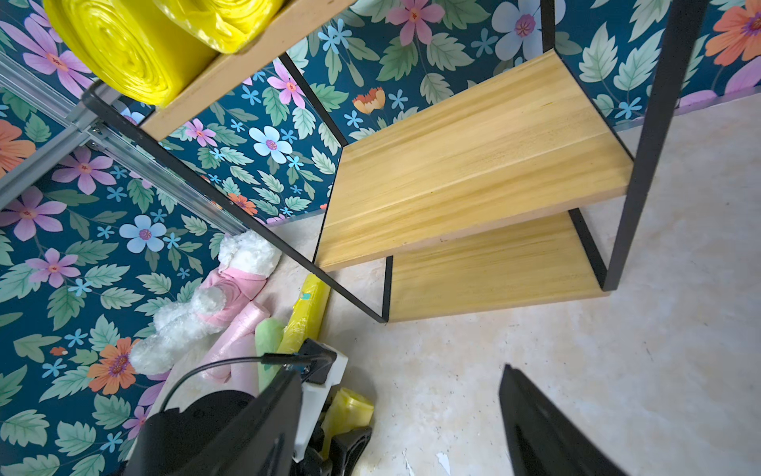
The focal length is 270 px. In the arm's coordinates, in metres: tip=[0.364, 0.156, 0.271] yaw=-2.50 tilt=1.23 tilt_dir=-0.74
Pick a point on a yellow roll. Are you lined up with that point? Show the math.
Yellow roll: at (141, 53)
Spot straight below the gripper: (515, 448)
Offset right in the picture: about -0.089 m
Offset up in the picture: about 0.129 m
Picture right, in the arm's axes = (cos(yaw), sin(yaw)) = (cos(-2.50), sin(-2.50)) = (-0.801, -0.598)
Picture up, in the arm's axes = (-sin(yaw), cos(yaw)) = (0.598, -0.801)
Move = offset right * picture right + offset up * picture up = -0.089 * (-0.801, -0.598) + 0.129 * (0.598, -0.801) = (0.148, -0.050) m
Goal = tip + move = (0.364, 0.156) + (0.148, -0.050) = (0.512, 0.106) m
Distance to move = sqrt(0.148^2 + (-0.050)^2) = 0.156 m
Lined up (within 0.02 m)? 0.156 >= 0.02, so no
